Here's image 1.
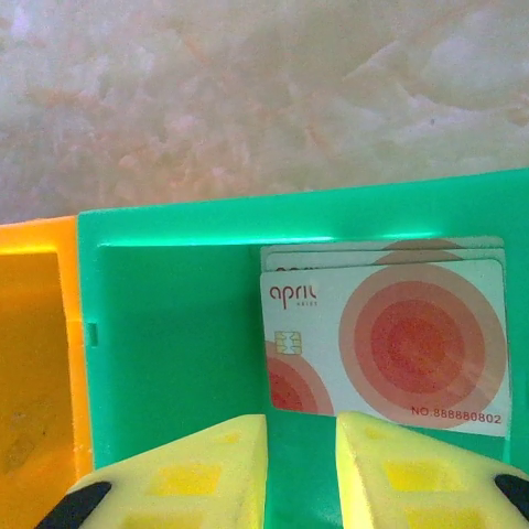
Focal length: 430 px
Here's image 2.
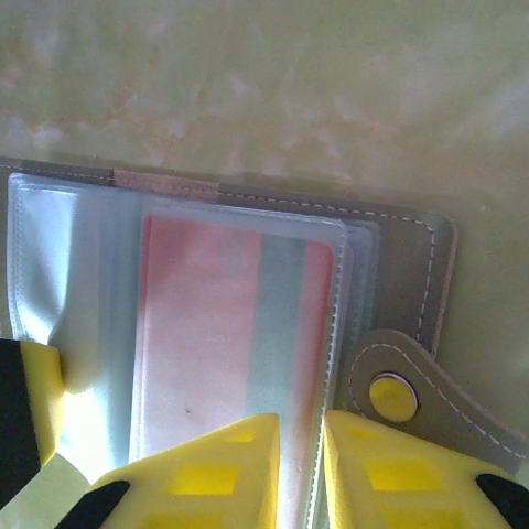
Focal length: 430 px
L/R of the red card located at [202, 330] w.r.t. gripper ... Left
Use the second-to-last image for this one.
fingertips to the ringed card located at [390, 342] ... 6 centimetres
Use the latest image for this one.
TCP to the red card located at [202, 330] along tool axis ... 3 centimetres
